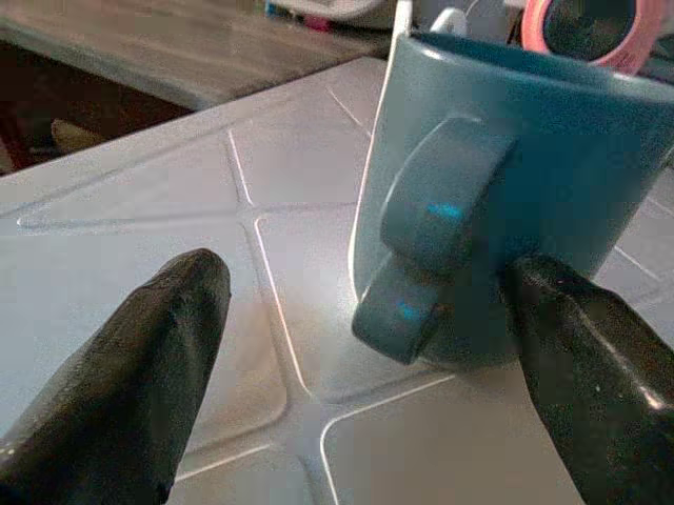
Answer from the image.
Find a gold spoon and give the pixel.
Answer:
I can't spot any gold spoon.
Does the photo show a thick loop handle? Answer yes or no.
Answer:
Yes.
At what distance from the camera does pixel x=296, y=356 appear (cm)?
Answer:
12.3 cm.
